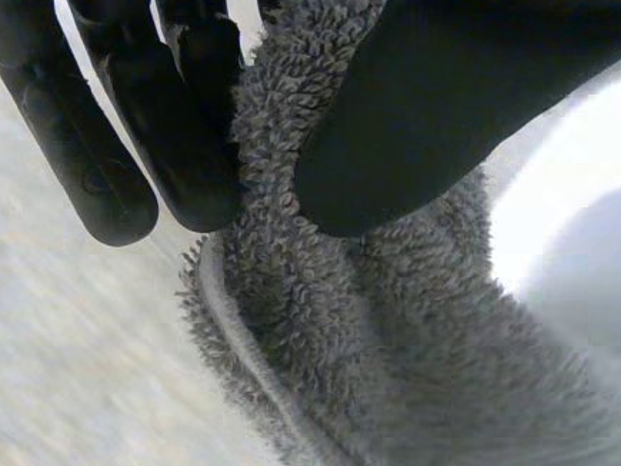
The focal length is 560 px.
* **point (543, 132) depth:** 89.4 cm.
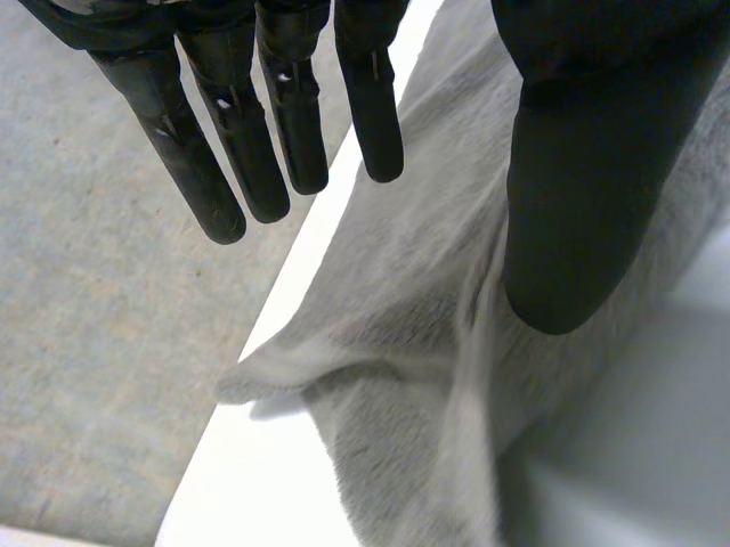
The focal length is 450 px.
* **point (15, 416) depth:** 52.9 cm.
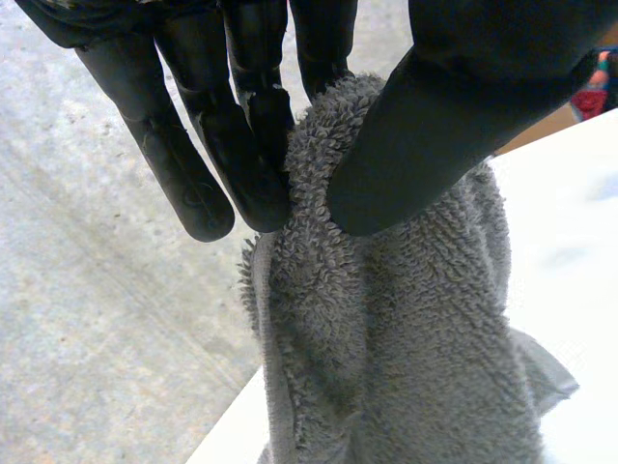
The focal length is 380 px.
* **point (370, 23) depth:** 114.5 cm.
